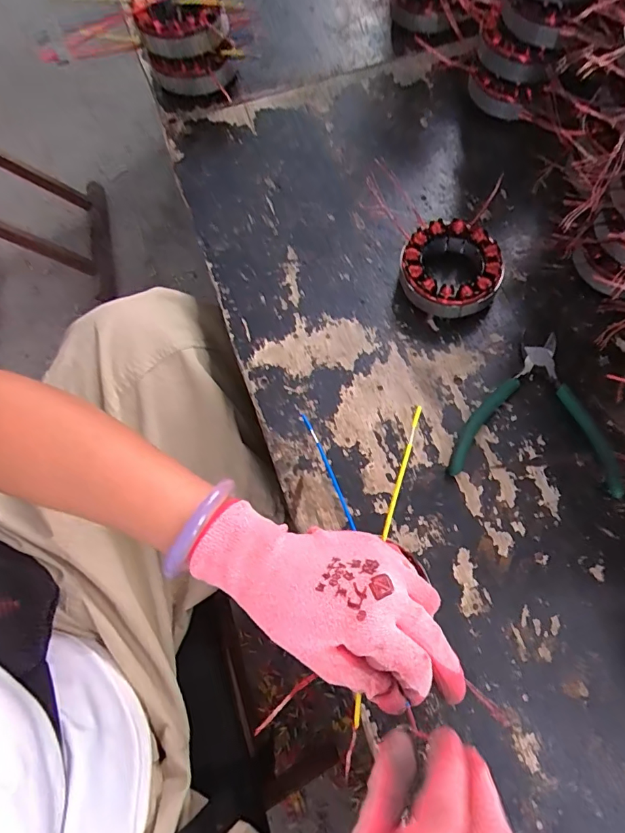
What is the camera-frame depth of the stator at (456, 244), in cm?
40.7
